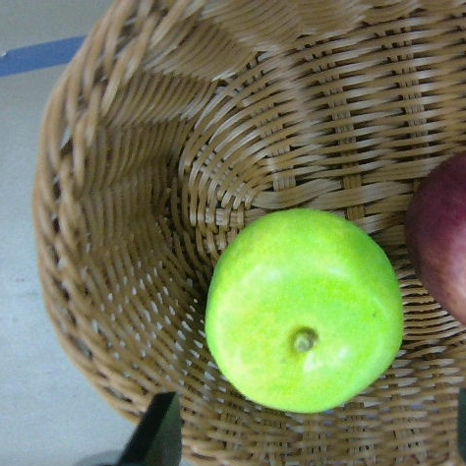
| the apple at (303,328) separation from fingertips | 2.8cm. |
